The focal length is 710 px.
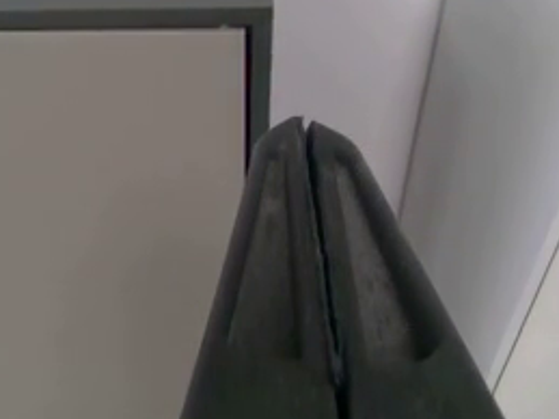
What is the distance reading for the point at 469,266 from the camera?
22.79 inches

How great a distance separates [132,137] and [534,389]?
379 mm

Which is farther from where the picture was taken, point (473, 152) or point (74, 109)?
point (473, 152)

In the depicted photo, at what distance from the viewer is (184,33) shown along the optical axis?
0.332 meters

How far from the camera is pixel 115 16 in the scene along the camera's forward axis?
327mm

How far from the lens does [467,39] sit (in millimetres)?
557

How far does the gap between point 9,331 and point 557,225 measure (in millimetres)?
368

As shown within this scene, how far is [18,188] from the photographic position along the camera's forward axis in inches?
15.45

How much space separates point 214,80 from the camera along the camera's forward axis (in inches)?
13.81

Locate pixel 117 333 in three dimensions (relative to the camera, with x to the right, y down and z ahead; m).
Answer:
(-0.114, 0.087, 0.492)

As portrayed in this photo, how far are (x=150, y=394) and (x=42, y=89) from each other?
286 millimetres

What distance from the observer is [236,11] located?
12.98 inches

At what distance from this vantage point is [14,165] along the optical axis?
381 millimetres

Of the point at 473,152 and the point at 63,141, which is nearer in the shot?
the point at 63,141

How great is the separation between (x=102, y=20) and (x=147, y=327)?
0.771 feet

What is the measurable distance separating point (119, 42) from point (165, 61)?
2.4 cm

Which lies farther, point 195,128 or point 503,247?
point 503,247

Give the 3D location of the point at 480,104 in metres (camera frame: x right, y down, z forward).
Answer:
(0.152, -0.080, 0.537)

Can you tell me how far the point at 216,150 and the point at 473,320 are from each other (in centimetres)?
29.5

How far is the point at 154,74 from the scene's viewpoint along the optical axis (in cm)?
34.7

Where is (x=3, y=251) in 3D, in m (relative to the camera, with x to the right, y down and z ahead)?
(-0.172, 0.026, 0.428)
